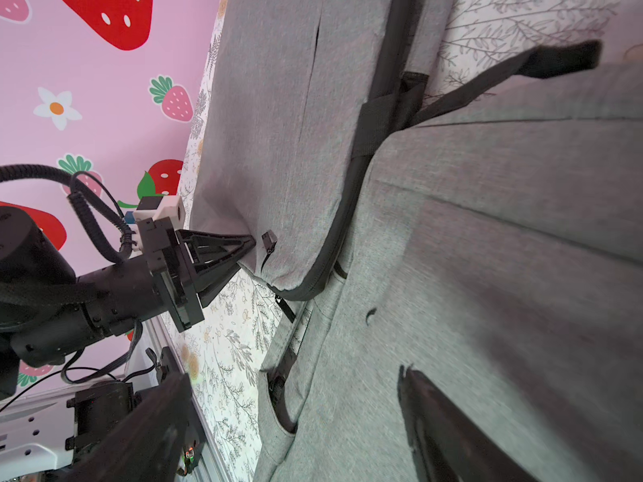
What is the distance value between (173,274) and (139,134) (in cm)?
47.3

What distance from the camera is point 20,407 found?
0.981 ft

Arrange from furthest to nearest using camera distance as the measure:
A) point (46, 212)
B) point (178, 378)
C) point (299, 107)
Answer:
point (46, 212) > point (299, 107) > point (178, 378)

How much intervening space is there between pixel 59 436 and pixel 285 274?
348 mm

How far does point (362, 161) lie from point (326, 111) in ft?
0.176

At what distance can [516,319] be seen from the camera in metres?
0.110

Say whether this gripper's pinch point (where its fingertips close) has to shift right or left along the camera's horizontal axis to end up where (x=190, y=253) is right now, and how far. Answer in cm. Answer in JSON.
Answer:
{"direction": "left", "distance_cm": 9.7}

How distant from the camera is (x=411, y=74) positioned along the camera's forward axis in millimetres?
189

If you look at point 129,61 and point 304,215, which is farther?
point 129,61

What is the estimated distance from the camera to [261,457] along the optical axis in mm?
255

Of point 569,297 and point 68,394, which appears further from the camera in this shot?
point 68,394

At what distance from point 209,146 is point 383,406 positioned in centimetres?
33.8

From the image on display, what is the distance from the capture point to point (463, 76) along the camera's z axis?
19.7cm

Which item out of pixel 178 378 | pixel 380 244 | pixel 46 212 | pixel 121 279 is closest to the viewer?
pixel 178 378

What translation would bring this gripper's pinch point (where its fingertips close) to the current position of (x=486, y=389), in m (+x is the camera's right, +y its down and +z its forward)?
(0.074, 0.005, 0.020)

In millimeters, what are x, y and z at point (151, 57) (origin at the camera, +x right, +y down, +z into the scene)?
(-330, -332, 487)

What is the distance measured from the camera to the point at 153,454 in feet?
0.227

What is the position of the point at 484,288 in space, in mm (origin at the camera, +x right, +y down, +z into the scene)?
(66, 18, 119)

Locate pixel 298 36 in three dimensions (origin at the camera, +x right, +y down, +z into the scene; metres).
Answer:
(-0.021, -0.168, 0.235)

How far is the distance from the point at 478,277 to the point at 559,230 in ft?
0.099

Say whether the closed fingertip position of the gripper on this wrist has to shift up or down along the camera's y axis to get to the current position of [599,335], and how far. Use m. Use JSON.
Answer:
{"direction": "up", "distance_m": 0.022}

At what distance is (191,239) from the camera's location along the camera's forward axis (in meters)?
0.210

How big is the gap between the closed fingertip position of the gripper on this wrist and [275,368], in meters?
0.191

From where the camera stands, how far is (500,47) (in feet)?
0.610

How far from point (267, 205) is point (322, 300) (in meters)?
0.102

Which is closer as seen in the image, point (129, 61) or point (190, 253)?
point (190, 253)

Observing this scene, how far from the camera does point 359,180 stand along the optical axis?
0.186 meters
